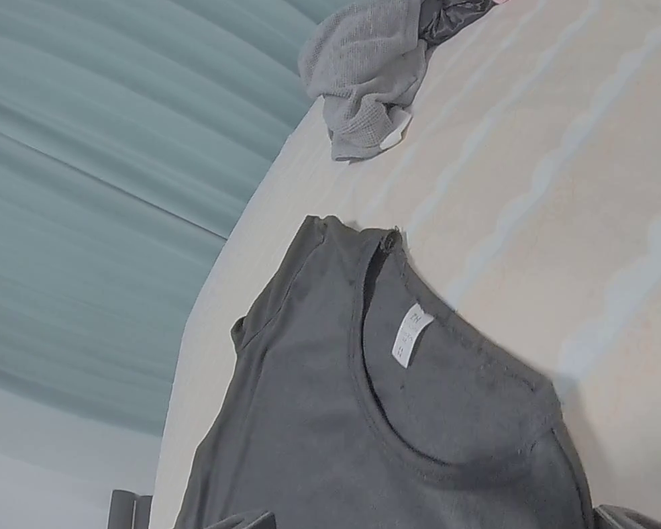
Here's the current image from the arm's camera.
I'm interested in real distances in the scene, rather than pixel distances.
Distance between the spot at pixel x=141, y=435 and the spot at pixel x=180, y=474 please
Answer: About 83.4 inches
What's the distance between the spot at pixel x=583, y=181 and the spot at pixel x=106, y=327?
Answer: About 86.9 inches
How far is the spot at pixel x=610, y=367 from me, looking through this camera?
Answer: About 3.4 inches
